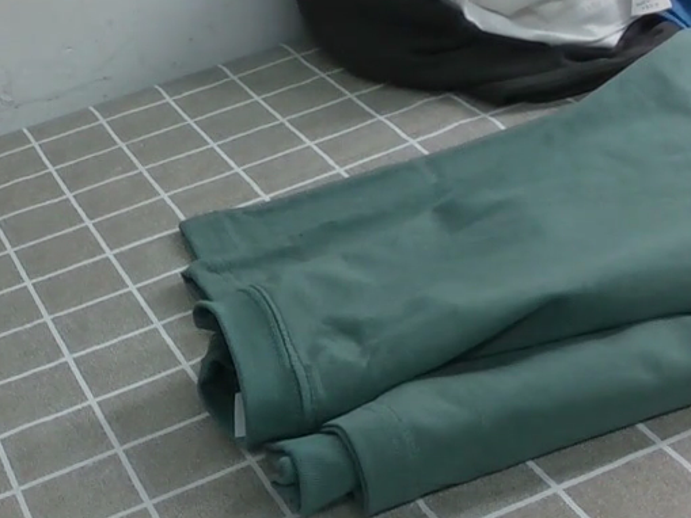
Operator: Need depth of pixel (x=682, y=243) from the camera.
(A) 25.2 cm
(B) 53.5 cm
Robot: (B)
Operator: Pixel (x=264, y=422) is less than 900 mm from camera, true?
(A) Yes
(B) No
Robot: (A)
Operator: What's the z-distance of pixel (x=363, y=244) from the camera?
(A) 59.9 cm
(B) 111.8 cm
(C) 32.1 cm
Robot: (A)
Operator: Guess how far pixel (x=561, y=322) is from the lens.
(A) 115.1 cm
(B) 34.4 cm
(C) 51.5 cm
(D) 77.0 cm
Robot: (C)
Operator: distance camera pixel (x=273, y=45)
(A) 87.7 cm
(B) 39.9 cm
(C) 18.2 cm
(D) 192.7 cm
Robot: (A)
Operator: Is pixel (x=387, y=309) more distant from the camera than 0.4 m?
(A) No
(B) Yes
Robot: (B)
